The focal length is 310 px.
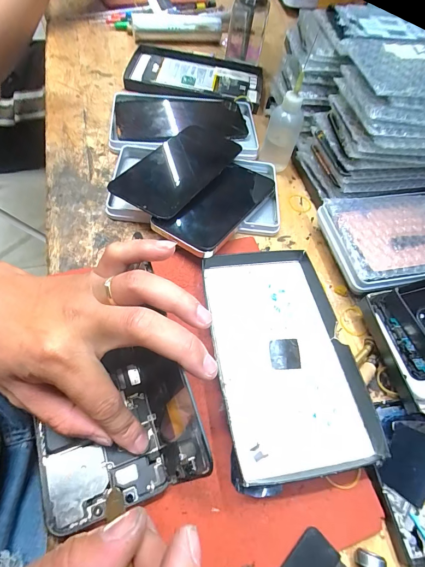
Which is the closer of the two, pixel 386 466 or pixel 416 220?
pixel 386 466

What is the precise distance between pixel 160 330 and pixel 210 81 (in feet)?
1.403

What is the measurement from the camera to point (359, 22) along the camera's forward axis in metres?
0.272

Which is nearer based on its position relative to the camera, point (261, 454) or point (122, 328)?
point (122, 328)

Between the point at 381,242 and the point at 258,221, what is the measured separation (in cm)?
11.6

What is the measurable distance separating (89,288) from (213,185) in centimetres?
19.3

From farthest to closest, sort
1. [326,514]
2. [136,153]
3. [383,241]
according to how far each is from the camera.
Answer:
[136,153], [383,241], [326,514]

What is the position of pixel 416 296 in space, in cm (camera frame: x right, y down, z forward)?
(17.7, 1.1, 26.6)

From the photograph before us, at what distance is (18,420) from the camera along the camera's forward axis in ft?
1.145

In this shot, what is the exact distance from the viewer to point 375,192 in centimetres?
31.6

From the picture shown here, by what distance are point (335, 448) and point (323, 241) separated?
201 mm

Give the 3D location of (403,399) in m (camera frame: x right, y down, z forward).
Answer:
(0.152, 0.092, 0.244)

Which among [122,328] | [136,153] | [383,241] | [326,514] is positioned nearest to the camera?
[122,328]

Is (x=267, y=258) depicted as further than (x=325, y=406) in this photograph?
Yes

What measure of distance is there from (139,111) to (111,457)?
383 millimetres

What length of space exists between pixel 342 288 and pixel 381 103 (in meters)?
0.161

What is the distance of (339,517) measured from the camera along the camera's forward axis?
0.208 metres

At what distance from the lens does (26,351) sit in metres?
0.172

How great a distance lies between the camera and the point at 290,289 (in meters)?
0.290

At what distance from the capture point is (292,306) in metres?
0.280

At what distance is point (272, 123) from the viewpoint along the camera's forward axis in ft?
1.128

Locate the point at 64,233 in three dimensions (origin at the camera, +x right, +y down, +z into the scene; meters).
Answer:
(-0.146, -0.049, 0.302)

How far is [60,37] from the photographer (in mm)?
457
